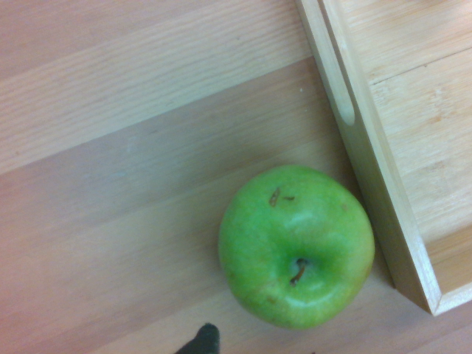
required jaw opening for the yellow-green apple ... 0.065 m.
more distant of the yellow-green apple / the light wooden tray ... The light wooden tray.
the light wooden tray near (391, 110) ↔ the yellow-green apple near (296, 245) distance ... 0.110 m.
